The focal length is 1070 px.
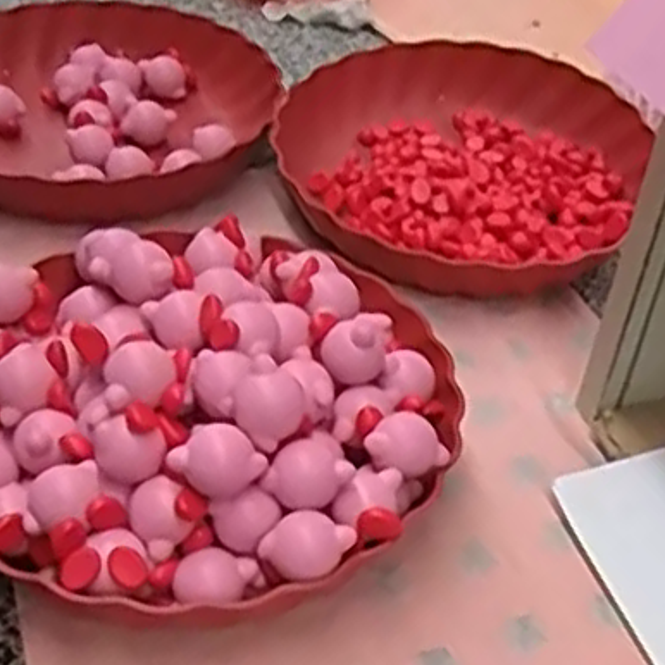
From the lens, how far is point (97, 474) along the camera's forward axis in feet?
1.424

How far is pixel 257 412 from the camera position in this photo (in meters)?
0.431

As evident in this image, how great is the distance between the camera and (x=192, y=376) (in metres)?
0.455

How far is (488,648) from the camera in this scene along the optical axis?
1.492 ft

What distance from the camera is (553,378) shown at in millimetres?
585

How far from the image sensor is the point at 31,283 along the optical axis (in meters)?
0.521

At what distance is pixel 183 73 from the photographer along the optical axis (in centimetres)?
77.8

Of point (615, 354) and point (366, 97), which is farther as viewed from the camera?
point (366, 97)

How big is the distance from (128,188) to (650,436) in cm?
32.6

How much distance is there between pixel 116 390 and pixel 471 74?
418 mm

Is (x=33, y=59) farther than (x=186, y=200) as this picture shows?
Yes

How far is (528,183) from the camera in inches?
27.39

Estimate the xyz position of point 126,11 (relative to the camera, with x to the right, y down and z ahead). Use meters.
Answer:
(-0.152, -0.236, 0.801)

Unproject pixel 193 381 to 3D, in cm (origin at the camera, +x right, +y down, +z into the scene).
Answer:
(-5.9, 2.1, 45.6)

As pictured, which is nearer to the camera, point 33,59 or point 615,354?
point 615,354

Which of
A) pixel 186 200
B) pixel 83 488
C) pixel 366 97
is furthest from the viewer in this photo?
pixel 366 97

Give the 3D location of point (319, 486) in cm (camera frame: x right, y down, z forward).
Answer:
(-0.5, 6.3, 43.1)

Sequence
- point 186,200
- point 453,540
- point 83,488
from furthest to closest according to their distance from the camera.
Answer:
point 186,200, point 453,540, point 83,488

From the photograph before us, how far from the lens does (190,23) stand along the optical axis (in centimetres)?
78.4

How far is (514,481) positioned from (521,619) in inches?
3.18

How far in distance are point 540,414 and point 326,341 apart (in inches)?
5.65

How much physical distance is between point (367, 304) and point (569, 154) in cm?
25.0

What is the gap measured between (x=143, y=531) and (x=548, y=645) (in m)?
0.181
